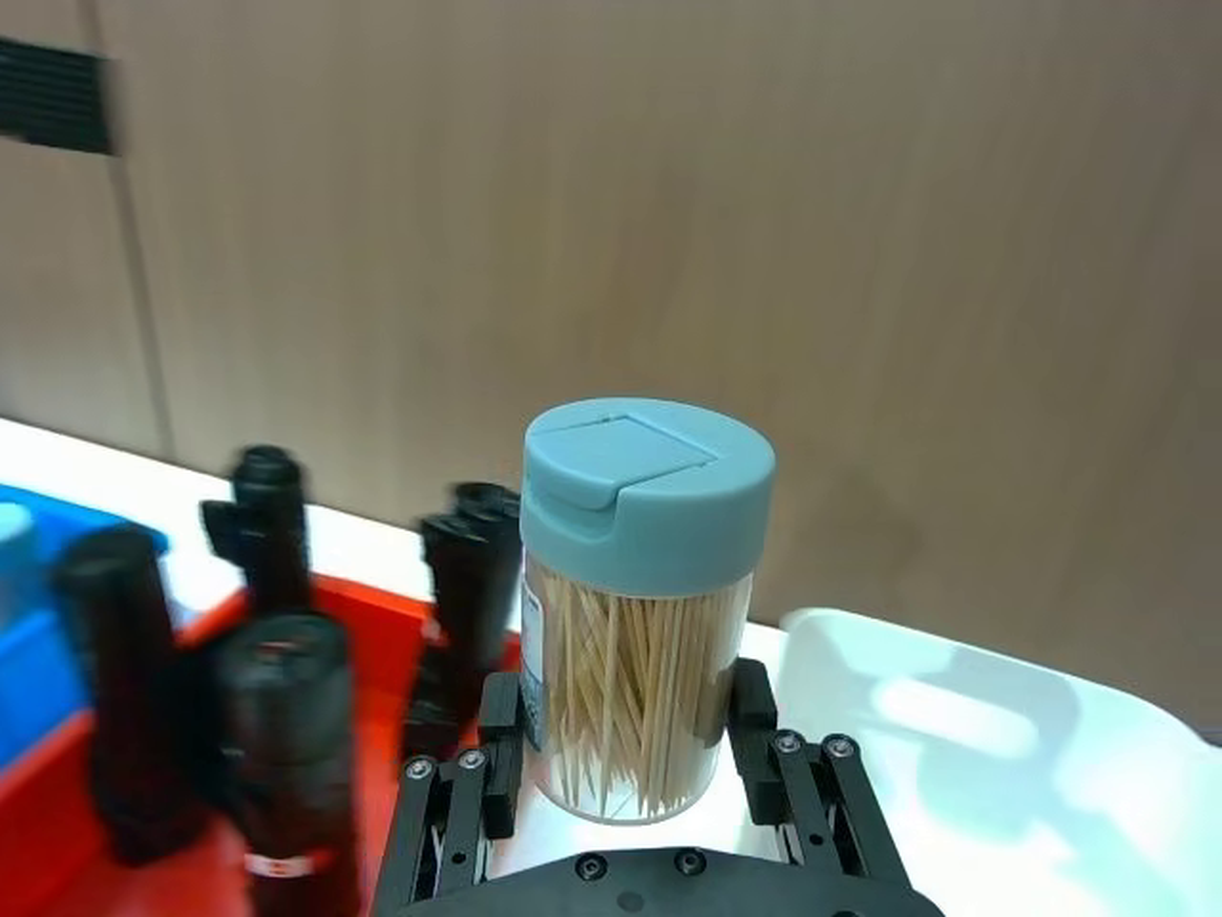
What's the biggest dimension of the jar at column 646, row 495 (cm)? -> approx. 7.9 centimeters
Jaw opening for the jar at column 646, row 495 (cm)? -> approx. 4.0 centimeters
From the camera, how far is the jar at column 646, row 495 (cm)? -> approx. 11.5 centimeters
